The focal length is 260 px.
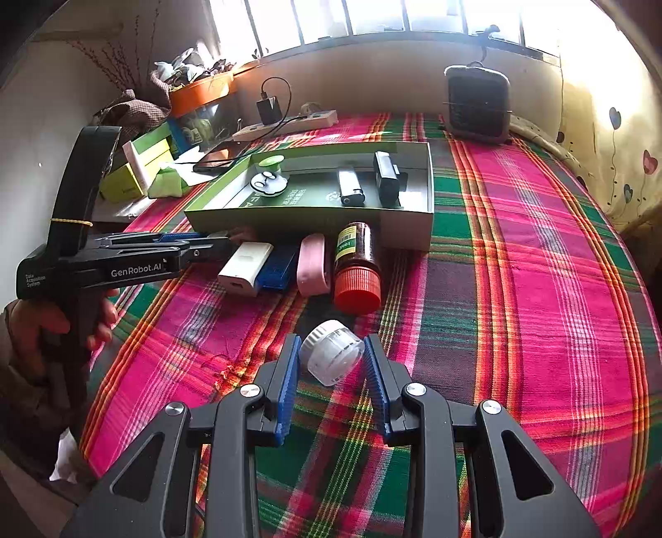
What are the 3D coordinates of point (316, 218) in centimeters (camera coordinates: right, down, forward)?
(-1.0, -4.6, 19.2)

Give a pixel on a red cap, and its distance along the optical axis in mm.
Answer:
[358, 291], 138 mm

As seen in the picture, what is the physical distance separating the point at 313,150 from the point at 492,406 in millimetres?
318

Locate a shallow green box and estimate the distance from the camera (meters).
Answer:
[310,221], 0.196 meters

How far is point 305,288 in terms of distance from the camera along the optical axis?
162 mm

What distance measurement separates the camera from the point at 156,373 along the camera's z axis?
0.15 meters

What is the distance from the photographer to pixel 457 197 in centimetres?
22.6

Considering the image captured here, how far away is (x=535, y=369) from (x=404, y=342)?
3.40 inches

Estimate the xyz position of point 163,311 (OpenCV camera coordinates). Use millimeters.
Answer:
(-150, 31, 194)

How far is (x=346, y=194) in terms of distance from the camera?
0.23m

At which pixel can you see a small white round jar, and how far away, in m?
(331, 351), 0.105 m

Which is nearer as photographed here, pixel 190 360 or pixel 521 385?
pixel 521 385

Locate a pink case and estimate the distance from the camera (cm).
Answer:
(312, 265), 16.4 cm

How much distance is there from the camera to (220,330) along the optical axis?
0.17 metres

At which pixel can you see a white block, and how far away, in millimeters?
(244,267), 181 millimeters

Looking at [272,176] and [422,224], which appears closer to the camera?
[422,224]

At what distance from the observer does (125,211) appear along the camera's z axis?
1.499 feet

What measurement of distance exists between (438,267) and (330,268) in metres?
0.08

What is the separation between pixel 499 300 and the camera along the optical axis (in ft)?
0.47

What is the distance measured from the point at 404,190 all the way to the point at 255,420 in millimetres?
242

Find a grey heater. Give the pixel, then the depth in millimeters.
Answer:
[478,103], 281 millimeters

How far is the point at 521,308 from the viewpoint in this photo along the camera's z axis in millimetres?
134

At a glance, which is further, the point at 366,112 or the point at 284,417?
the point at 366,112
